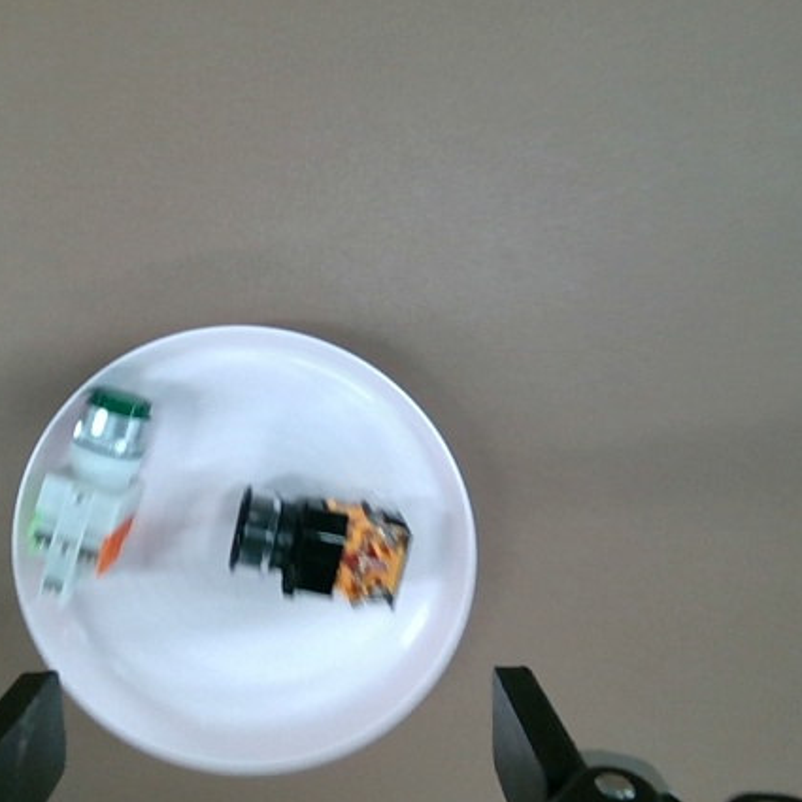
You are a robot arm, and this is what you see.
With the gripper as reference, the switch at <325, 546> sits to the right.
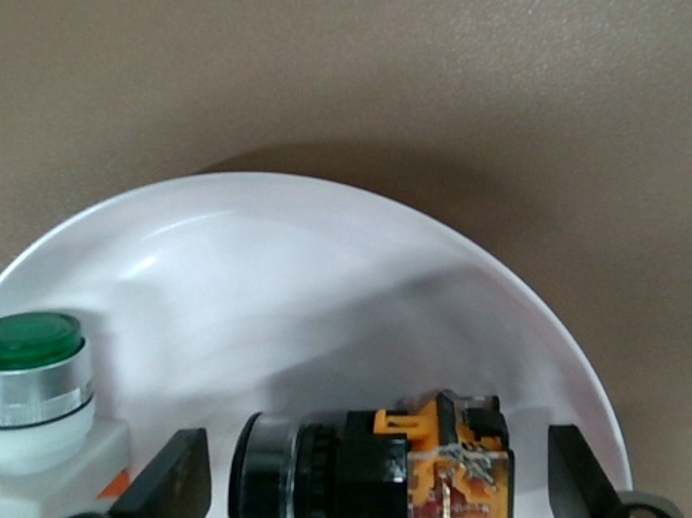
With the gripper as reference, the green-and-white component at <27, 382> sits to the left.
